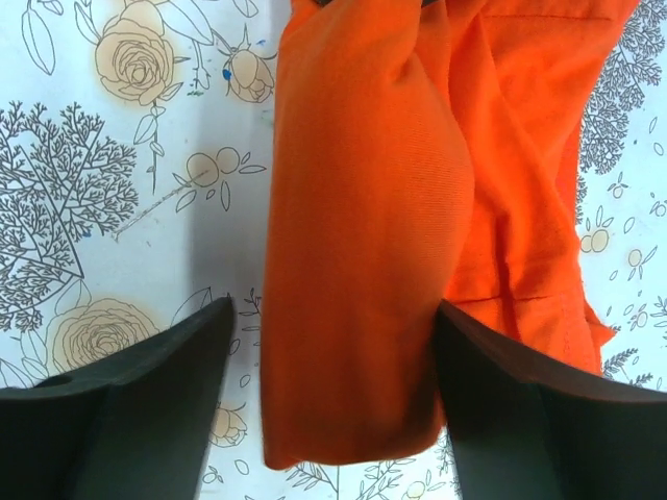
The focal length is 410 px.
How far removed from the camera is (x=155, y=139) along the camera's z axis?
0.149 m

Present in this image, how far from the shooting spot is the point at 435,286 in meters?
0.116

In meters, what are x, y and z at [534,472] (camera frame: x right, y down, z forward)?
(0.035, 0.038, 0.071)

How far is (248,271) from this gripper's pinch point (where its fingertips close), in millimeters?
37

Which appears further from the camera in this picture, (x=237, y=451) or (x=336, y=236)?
(x=237, y=451)

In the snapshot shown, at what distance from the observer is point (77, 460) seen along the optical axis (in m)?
0.061

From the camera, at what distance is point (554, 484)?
67 millimetres

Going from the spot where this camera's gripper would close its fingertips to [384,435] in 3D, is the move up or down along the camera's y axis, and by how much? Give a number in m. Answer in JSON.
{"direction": "down", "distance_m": 0.034}

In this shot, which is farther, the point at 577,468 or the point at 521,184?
the point at 521,184

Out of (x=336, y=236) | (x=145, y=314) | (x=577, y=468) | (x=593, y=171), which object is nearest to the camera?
(x=577, y=468)

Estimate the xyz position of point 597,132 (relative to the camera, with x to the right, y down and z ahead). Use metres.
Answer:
(0.122, -0.056, 0.188)

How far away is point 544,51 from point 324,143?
11.6 centimetres

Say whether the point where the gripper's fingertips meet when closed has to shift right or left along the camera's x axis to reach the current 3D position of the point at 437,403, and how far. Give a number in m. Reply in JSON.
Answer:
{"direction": "right", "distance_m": 0.034}

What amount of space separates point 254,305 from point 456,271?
0.084 m

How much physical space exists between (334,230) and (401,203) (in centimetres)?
1.9

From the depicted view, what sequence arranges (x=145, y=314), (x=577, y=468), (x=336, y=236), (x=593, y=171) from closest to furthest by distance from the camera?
(x=577, y=468)
(x=336, y=236)
(x=145, y=314)
(x=593, y=171)

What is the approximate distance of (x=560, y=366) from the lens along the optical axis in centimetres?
8.6

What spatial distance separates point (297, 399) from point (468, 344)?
50 mm

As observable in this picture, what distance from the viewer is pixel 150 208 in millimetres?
152

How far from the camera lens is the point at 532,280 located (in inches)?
6.68

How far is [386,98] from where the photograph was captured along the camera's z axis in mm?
101

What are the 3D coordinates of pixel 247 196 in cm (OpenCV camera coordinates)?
(-3.3, -2.3, 15.9)

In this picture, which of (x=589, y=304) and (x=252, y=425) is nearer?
(x=252, y=425)

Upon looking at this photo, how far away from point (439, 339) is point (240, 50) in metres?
0.124

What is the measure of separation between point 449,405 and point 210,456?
107 mm

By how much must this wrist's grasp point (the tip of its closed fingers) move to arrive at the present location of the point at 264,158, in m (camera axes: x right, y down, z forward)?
(-0.025, -0.056, 0.009)

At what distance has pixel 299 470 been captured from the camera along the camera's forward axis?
181 millimetres
